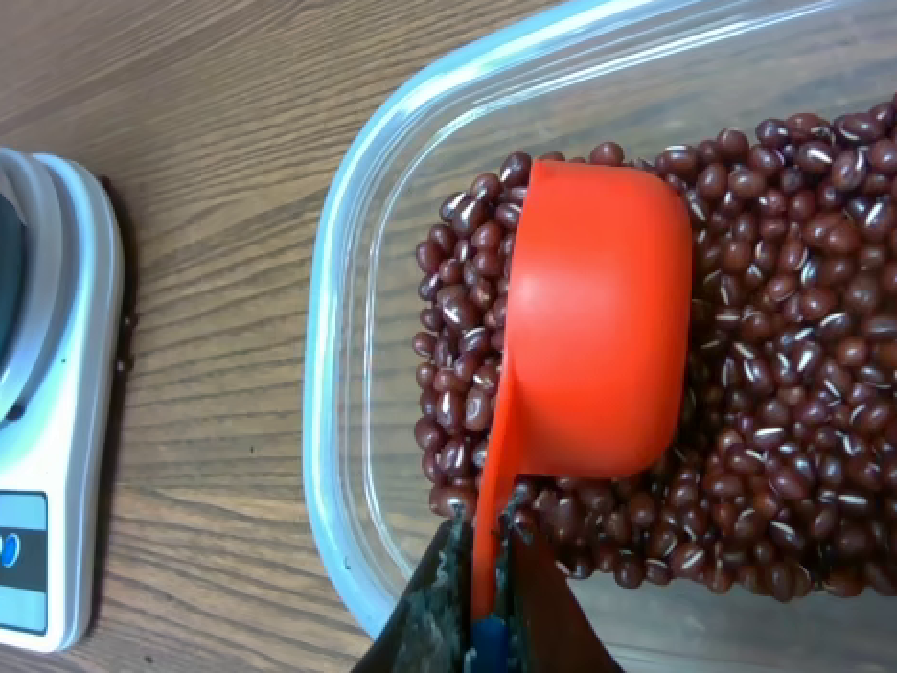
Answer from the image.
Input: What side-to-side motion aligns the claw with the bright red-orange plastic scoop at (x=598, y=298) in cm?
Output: 1.5 cm right
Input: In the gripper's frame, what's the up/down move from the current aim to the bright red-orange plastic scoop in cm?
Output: 3.4 cm up
